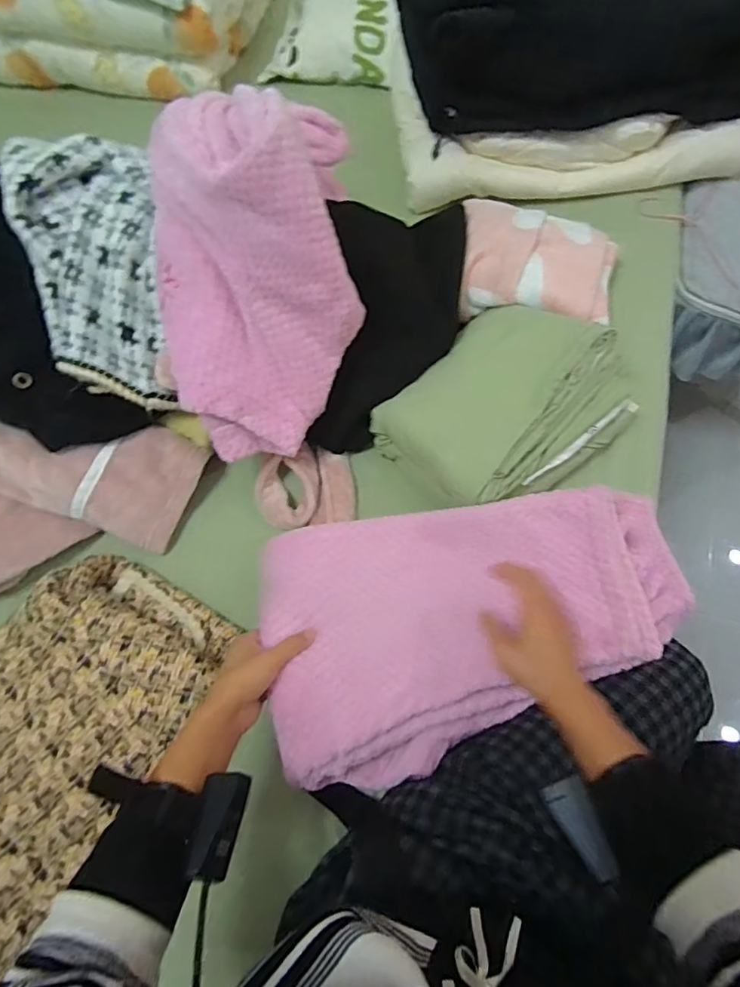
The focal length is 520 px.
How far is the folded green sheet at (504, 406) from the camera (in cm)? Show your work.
Edges: (432, 491), (610, 327)
Real span ≈ 30.7 cm
Span in the image = √((610 - 432)² + (491 - 327)²) = 242 px
Distance from the camera = focal length × real span / span in the image = 520 × 30.7 / 242 = 66.0 cm
